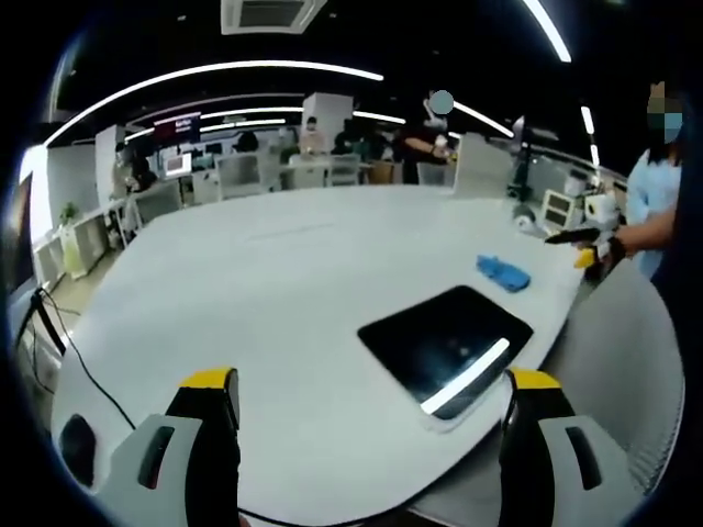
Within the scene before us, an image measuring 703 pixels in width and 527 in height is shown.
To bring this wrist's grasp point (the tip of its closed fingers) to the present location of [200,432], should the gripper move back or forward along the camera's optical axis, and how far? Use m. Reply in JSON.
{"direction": "back", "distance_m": 0.075}

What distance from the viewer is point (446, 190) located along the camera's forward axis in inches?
57.73

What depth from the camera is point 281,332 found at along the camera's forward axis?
0.916 ft

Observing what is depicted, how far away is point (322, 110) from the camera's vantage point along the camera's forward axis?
284.5cm

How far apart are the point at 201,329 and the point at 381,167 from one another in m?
3.670

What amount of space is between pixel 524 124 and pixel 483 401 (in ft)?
8.011

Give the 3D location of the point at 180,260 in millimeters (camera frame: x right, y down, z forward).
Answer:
(-432, -19, 428)

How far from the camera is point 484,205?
113.2 cm

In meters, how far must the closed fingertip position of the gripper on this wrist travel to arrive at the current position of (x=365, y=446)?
0.109

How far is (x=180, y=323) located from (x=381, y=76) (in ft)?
12.498

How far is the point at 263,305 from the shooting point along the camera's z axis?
322mm

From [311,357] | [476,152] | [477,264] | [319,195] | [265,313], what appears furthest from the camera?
[476,152]

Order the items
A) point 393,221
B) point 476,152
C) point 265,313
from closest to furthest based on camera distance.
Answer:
point 265,313 < point 393,221 < point 476,152

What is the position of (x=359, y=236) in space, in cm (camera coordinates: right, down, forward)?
(-0.9, -8.1, 58.4)

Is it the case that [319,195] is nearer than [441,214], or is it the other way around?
[441,214]

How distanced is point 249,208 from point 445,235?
72.5 cm

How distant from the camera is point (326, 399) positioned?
202mm

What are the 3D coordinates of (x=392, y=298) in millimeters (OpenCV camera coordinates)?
(45, 46, 360)

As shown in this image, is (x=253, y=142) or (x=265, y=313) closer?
(x=265, y=313)

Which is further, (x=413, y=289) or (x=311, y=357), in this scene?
(x=413, y=289)

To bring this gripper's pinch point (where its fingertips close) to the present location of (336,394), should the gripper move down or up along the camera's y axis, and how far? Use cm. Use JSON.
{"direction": "down", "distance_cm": 7.5}

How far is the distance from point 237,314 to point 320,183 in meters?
3.201

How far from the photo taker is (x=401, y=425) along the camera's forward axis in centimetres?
17.9

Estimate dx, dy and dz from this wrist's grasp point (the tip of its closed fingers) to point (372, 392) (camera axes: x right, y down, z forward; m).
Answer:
(0.012, 0.074, 0.088)

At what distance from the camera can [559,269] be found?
1.629 ft

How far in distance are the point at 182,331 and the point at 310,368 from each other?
202 millimetres

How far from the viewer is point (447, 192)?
1.398 metres
